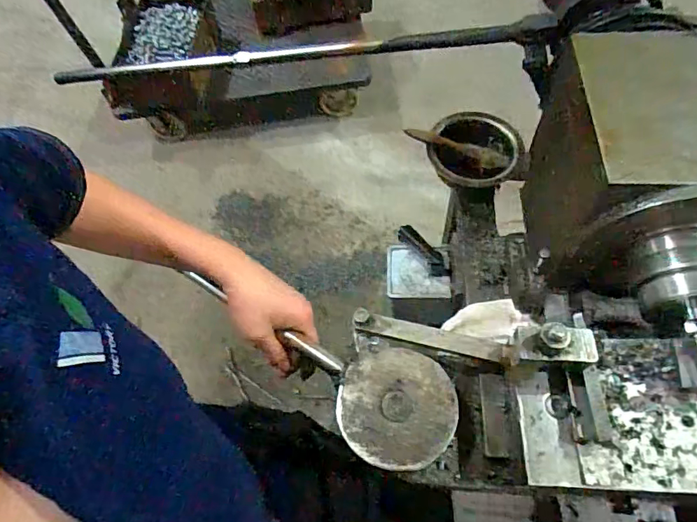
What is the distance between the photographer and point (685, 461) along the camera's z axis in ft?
1.149

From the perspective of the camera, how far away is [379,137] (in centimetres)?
169.2

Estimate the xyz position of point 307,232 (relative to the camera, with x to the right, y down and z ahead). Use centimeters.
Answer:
(-13.2, -9.3, 157.5)

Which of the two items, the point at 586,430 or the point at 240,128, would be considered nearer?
the point at 586,430

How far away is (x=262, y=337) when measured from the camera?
456 mm

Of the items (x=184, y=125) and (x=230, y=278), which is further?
(x=184, y=125)

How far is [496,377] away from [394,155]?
1.319 m

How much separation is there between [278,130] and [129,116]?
0.506 metres

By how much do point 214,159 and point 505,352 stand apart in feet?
4.717

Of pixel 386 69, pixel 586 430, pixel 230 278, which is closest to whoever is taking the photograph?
pixel 586 430

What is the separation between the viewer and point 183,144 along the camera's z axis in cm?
168.8

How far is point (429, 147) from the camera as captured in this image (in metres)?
0.709

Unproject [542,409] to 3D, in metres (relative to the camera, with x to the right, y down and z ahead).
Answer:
(0.147, 0.113, 0.372)

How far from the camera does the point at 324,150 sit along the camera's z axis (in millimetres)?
1696

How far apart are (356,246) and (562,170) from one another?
3.359 ft

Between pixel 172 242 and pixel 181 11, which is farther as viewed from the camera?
pixel 181 11

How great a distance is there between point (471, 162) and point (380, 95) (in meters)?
0.952

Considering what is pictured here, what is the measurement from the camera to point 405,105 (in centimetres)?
155.6

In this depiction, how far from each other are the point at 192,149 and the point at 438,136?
1.187 m

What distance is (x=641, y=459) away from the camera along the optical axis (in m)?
0.353

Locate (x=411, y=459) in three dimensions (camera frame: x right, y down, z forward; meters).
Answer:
(0.050, 0.157, 0.389)

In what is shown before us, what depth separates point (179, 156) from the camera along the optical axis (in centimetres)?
166.2

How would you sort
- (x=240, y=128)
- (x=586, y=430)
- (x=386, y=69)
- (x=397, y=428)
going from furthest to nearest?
(x=240, y=128), (x=386, y=69), (x=397, y=428), (x=586, y=430)
